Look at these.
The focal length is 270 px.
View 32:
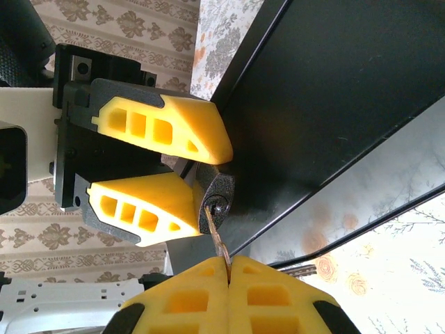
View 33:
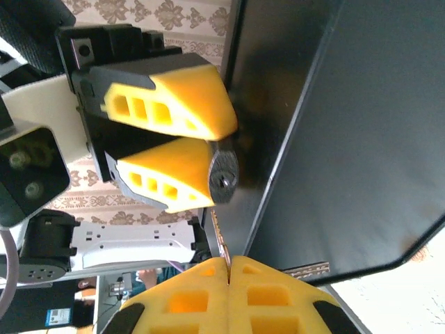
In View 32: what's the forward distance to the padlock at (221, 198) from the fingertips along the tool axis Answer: ~1.2 in
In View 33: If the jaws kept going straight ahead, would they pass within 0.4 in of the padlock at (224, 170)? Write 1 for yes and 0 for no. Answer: 0
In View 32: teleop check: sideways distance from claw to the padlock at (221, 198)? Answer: left by 0.1 in
